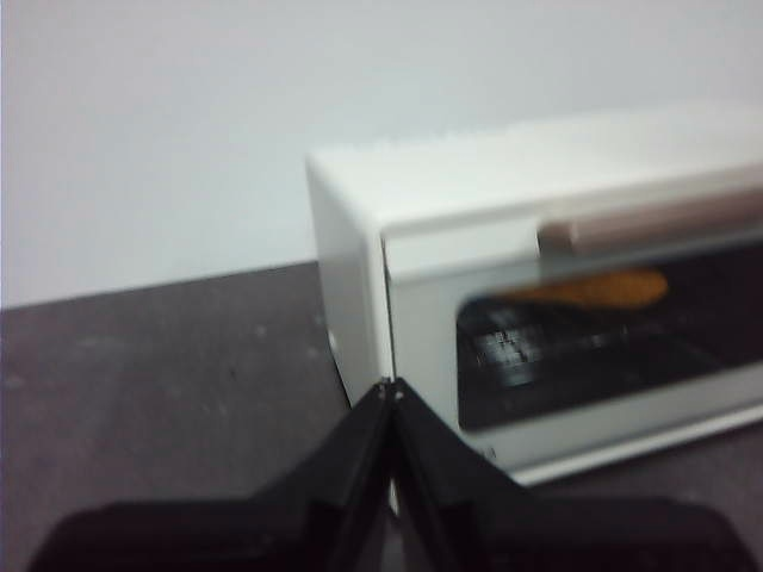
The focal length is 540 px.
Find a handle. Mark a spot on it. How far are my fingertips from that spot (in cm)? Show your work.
Where the fingertips would meet: at (394, 416), depth ≈ 12.3 cm
Handle: at (645, 225), depth ≈ 23.6 cm
Forward = object depth − fingertip depth = 23.6 − 12.3 = 11.3 cm
Right of the fingertips ≈ 10.9 cm
Down from the fingertips ≈ -5.6 cm
Distance = √(forward² + right² + down²) = √(11.3² + 10.9² + (-5.6)²) = 16.7 cm
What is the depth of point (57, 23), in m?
0.597
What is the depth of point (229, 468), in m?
0.390
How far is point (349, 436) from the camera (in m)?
0.098
